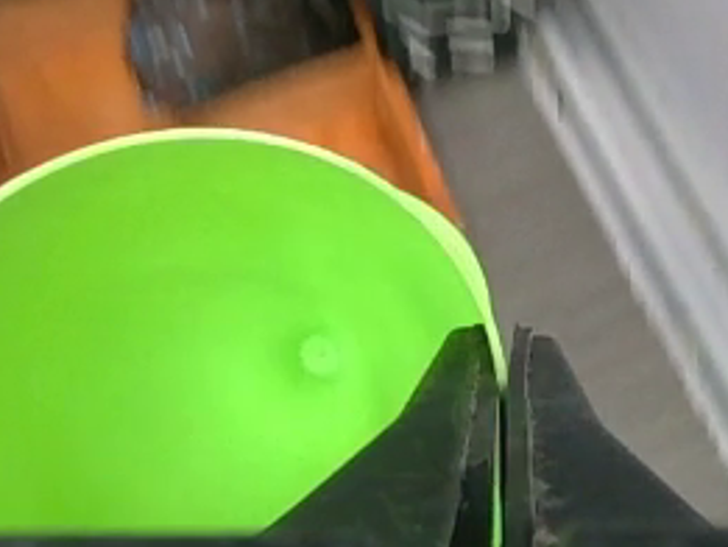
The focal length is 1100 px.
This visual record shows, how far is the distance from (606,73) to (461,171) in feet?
0.298

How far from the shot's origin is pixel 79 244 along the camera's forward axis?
15.3cm

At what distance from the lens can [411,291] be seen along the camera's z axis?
0.157 meters

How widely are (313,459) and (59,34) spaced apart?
0.365m

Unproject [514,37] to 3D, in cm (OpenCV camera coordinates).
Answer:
(6.9, -10.7, 49.0)

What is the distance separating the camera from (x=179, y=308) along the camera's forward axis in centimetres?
16.9

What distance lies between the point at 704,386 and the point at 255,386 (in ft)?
0.981

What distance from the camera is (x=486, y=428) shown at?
0.106 meters

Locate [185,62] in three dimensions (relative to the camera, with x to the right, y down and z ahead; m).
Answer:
(-0.066, -0.080, 0.423)

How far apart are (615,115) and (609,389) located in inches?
5.28

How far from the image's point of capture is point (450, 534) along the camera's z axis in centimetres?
8.1

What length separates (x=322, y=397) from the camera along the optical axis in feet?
0.605

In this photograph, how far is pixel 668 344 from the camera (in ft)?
1.443

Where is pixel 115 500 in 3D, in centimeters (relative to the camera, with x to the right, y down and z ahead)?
(-3.6, 3.3, 16.9)

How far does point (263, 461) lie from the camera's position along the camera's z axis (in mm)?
181

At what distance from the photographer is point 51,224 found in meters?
0.148
